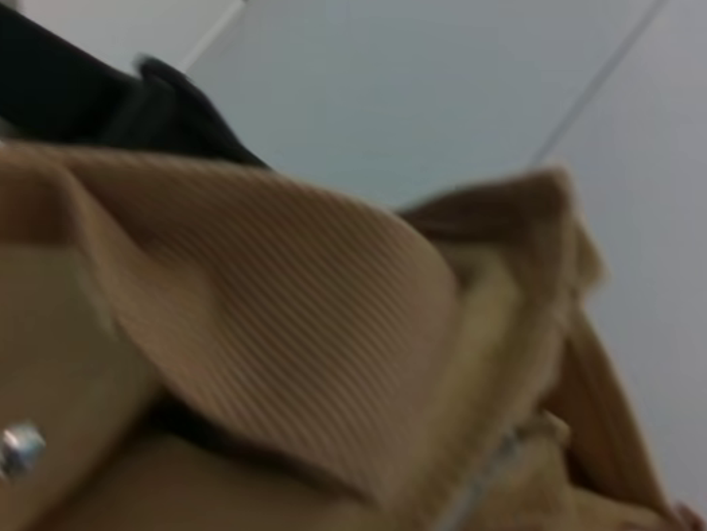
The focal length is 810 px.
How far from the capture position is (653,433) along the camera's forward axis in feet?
1.765

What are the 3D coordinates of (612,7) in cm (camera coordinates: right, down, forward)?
(21.2, -21.2, 67.7)

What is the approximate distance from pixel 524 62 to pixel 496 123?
6.1 centimetres

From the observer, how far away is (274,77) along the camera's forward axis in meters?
0.776

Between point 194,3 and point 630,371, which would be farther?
point 194,3

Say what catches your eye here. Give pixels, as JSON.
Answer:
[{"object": "silver snap", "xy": [18, 452]}]

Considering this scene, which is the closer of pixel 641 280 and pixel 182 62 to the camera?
pixel 641 280

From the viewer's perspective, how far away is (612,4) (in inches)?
26.67

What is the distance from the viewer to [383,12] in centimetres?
76.4

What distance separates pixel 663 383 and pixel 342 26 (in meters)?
0.436

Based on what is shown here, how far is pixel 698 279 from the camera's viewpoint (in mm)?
570

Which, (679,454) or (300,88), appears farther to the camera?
(300,88)

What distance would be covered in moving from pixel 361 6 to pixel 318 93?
0.336 feet

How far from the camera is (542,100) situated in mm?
663

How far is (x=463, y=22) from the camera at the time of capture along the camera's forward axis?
0.724m

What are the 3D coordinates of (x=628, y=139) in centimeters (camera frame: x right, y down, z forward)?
(20.9, -9.6, 62.8)

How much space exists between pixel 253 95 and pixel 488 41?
8.82 inches

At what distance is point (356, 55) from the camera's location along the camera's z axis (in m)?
0.752
